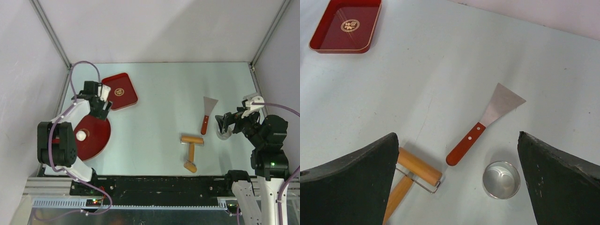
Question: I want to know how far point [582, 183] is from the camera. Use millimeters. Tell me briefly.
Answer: Approximately 70 mm.

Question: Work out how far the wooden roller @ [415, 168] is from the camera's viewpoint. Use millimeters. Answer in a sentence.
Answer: I'd say 391 mm.

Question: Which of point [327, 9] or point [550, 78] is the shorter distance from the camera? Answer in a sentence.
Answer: Point [550, 78] is closer.

